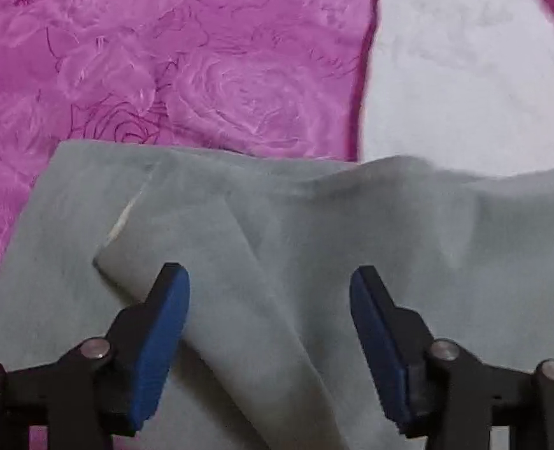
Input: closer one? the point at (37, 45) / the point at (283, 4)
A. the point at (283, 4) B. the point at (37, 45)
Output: B
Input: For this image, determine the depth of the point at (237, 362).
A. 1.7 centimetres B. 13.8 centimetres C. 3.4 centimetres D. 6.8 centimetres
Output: B
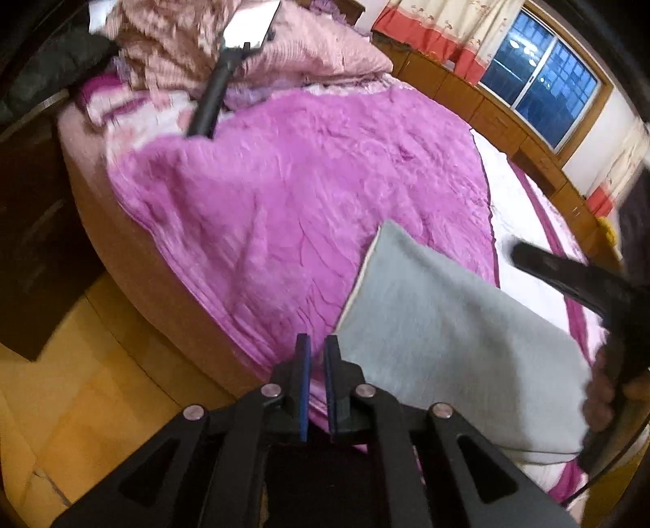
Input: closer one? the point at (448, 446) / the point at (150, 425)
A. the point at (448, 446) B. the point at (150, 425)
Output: A
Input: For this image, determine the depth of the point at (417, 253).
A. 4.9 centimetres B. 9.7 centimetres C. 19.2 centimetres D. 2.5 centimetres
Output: C
